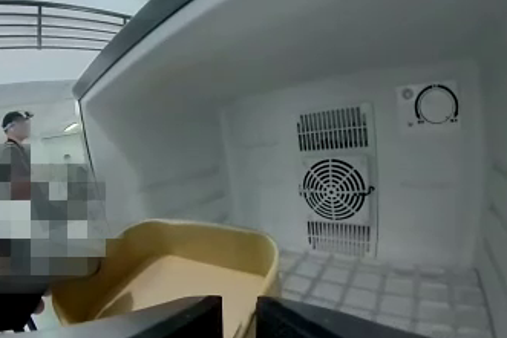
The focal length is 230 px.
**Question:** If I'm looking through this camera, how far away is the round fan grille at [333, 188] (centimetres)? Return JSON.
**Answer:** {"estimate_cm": 27.1}

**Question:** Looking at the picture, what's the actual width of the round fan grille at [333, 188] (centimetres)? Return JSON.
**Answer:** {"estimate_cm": 8.0}

